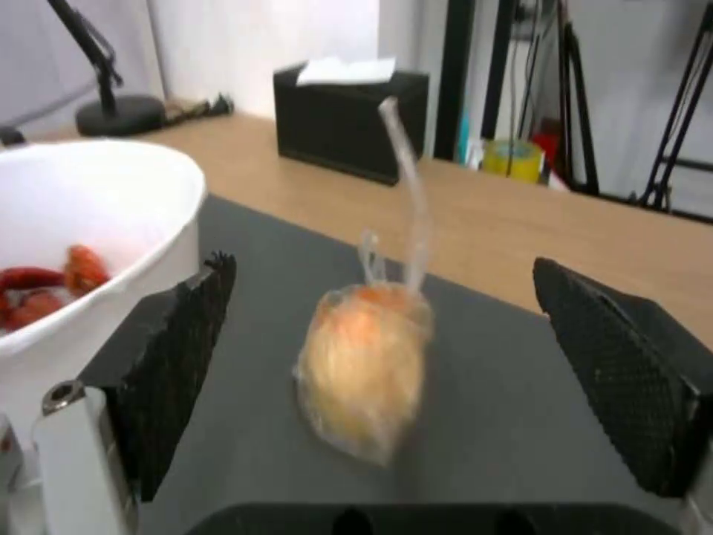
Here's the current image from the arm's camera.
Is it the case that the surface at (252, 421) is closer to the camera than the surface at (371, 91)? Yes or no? yes
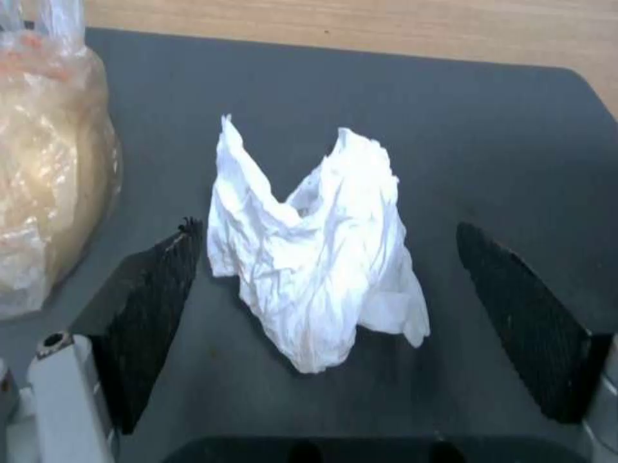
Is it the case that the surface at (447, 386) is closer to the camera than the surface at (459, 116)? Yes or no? yes
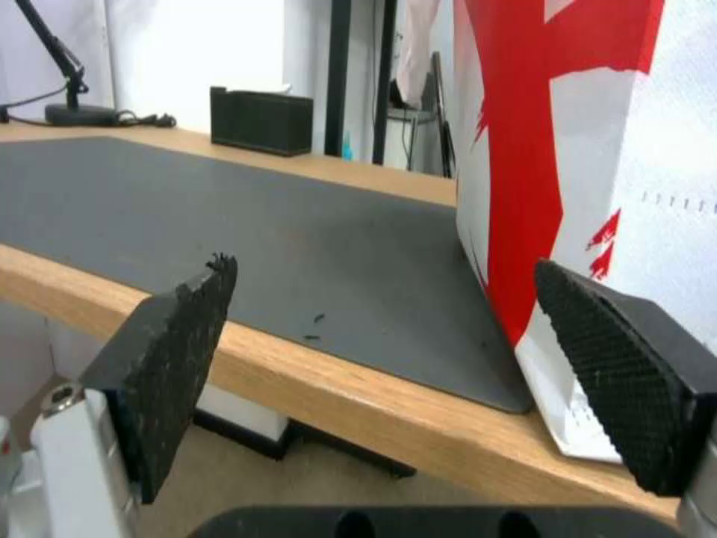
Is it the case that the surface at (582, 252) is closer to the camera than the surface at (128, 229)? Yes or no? yes
